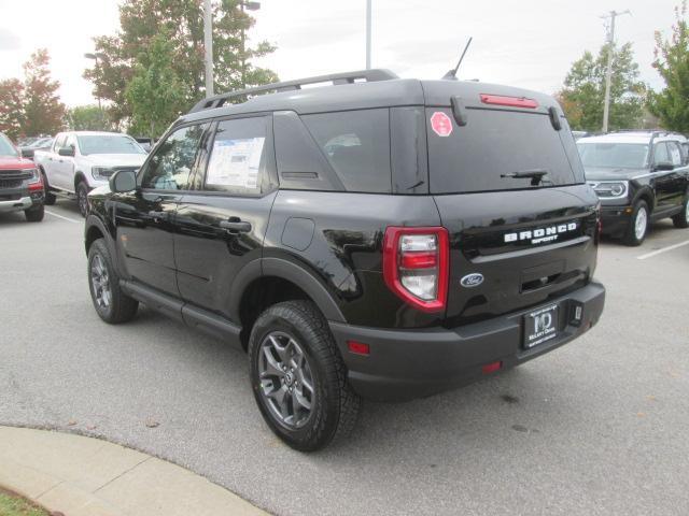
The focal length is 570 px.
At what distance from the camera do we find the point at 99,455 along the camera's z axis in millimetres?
2961

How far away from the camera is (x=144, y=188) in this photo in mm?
4352

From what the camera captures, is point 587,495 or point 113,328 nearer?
point 587,495

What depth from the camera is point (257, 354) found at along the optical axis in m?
3.18

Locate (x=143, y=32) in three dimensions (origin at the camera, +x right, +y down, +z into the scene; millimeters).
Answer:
(-11714, -13158, 33500)

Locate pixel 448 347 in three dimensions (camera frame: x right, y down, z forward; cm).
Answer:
(45, 39, 249)

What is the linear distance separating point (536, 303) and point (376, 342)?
0.95m

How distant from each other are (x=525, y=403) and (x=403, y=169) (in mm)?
1873

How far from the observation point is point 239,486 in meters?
2.71

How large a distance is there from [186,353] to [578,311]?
9.39 feet

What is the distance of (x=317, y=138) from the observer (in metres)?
2.95

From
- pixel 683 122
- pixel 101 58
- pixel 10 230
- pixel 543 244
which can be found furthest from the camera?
pixel 101 58

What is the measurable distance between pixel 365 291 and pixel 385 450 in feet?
3.32

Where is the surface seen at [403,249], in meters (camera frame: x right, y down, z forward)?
(0.25, -0.03, 2.45)

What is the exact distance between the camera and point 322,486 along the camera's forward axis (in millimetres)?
2729

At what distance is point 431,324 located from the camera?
252cm

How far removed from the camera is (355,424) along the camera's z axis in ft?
9.54

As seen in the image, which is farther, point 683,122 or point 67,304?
point 683,122

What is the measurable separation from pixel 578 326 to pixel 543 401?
0.69 m

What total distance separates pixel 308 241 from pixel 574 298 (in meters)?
1.51

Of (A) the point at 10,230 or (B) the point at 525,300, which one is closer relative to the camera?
(B) the point at 525,300

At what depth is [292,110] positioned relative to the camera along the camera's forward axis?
3.12 meters

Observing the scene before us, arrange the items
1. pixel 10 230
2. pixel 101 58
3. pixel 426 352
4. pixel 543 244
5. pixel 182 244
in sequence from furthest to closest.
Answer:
pixel 101 58 → pixel 10 230 → pixel 182 244 → pixel 543 244 → pixel 426 352
